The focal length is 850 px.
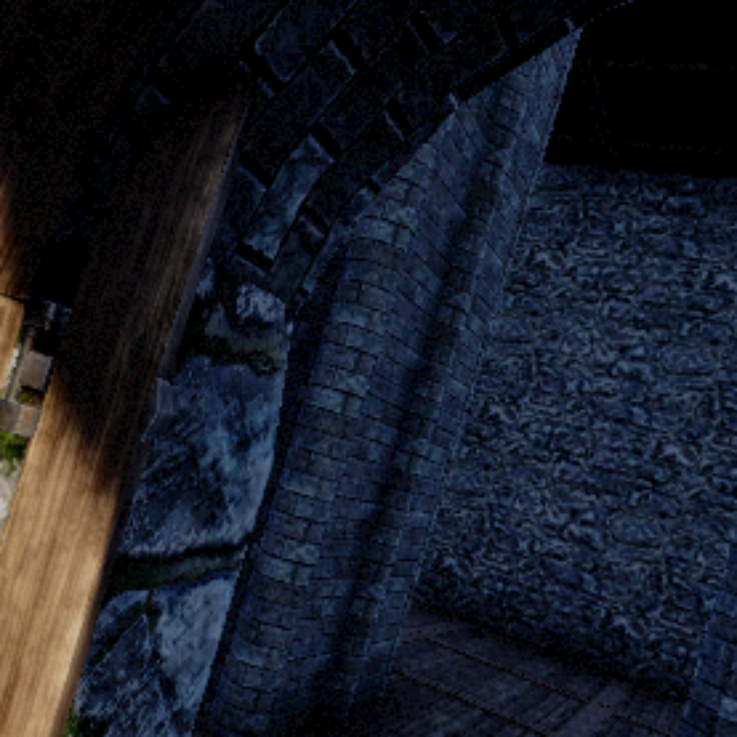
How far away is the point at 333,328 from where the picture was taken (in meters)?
7.32

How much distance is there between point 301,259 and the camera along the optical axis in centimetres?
235

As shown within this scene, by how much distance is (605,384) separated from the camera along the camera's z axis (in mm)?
17994

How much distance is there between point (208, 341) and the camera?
2.08 metres

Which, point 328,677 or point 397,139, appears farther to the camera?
point 328,677

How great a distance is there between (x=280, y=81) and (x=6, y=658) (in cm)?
133

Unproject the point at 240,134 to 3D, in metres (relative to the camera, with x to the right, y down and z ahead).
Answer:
(-0.28, -0.49, 1.83)

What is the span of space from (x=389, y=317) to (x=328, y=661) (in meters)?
3.35

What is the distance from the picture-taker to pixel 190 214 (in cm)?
165

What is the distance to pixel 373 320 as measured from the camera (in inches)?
289

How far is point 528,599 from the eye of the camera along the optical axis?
17615mm

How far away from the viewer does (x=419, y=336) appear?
325 inches

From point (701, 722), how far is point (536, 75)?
6.21m

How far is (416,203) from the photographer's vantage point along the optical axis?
749 centimetres

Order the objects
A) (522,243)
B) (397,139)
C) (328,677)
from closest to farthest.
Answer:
(397,139), (328,677), (522,243)

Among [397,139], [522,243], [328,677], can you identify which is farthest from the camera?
[522,243]

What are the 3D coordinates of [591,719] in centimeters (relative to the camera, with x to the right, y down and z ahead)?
(302, 489, 1193)

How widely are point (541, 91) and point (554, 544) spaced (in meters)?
10.4

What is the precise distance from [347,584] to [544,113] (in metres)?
5.78

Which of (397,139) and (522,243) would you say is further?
(522,243)

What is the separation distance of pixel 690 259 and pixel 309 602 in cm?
1323

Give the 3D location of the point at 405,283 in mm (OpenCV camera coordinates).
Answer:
(281, -734, 7696)
